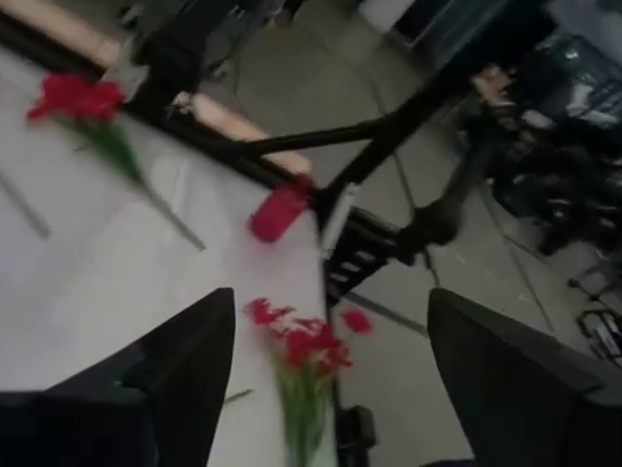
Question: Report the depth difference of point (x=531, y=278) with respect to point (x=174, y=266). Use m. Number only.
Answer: 3.646

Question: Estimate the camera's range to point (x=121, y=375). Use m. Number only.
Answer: 0.060

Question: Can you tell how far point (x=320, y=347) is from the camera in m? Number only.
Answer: 0.566

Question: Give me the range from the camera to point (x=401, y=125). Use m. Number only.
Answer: 0.711

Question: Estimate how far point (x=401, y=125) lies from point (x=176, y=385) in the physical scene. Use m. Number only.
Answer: 0.699

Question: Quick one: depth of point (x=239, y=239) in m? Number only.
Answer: 0.657

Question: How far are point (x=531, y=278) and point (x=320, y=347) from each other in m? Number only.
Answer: 4.233

